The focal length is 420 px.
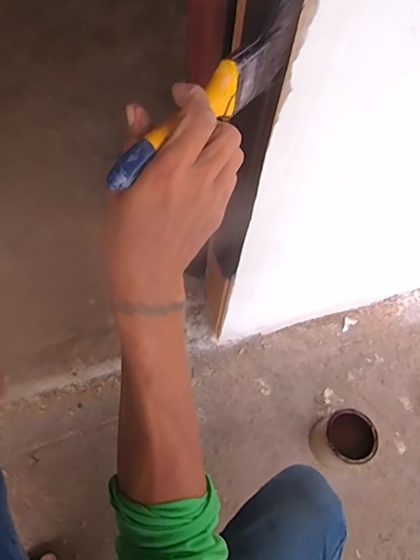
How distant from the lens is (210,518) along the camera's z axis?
335 mm

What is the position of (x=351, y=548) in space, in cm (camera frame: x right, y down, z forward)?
(26.8, 51.0, 80.7)

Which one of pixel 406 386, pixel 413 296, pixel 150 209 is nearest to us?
pixel 150 209

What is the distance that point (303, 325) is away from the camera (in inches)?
39.40

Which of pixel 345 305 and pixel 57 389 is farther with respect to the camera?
pixel 345 305

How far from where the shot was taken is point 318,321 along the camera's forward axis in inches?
39.77

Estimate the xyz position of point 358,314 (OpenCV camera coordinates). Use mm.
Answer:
(359, 83, 1028)

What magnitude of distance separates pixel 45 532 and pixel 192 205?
76.4 centimetres

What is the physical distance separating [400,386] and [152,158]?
88.0cm

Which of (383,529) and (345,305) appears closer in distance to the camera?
(383,529)

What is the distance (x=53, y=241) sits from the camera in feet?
3.121

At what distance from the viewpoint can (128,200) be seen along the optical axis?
0.912 feet

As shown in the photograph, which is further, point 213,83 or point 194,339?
point 194,339

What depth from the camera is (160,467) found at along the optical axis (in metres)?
0.314

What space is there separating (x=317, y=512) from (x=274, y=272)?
553 mm

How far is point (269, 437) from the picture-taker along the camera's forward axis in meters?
0.877

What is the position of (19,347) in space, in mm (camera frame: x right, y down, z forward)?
(-387, 138, 847)

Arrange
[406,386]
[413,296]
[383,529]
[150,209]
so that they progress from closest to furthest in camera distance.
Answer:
[150,209], [383,529], [406,386], [413,296]

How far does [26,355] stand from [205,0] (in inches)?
27.74

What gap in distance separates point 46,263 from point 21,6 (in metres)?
1.085

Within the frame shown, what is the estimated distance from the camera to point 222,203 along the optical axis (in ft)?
1.020

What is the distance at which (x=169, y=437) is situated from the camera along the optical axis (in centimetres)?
31.6

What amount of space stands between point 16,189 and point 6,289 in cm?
28.7
